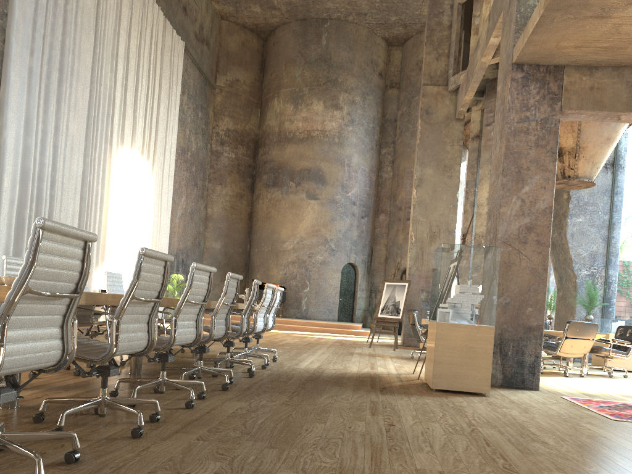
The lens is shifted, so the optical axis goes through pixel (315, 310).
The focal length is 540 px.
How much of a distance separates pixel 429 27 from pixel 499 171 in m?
8.74

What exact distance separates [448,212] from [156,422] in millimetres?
11331

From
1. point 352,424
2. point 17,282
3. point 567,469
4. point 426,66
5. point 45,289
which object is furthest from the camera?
point 426,66

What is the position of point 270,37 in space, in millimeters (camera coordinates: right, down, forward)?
(-1798, -10797, 21499)

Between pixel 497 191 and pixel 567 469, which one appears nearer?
pixel 567 469

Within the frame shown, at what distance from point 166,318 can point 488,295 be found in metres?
41.2

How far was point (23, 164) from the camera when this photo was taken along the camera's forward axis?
9.76 m

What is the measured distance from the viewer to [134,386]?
4534mm

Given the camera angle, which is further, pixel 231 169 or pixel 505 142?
pixel 231 169

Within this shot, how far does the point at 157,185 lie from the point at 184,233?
320cm

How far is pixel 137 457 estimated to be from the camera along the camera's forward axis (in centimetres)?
257

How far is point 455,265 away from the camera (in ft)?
189

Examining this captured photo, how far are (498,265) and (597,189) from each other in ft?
135

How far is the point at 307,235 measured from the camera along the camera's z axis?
2020 cm

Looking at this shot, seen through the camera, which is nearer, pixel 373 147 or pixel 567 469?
pixel 567 469

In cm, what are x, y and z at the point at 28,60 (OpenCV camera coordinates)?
(-517, -450, 976)

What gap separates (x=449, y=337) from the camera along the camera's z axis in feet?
18.4

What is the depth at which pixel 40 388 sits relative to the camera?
413 cm

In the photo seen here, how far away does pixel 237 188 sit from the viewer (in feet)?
70.4

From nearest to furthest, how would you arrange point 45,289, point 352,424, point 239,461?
point 45,289
point 239,461
point 352,424

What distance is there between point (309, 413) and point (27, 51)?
923 cm

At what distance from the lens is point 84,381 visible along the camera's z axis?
15.1 feet

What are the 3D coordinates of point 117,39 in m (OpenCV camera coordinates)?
(-4.67, -6.37, 12.78)
